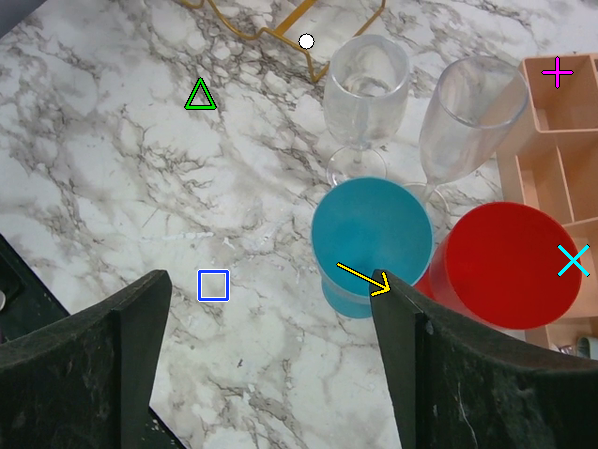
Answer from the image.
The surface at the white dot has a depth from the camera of 21.1 inches.
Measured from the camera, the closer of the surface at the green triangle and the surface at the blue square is the surface at the blue square.
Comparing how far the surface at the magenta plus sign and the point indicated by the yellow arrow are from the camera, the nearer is the point indicated by the yellow arrow.
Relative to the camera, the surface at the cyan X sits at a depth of 10.2 inches.
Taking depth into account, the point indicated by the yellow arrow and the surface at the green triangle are 18.4 inches apart.
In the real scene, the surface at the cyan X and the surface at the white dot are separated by 16.3 inches, point to point.
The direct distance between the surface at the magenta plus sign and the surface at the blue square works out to 16.4 inches.
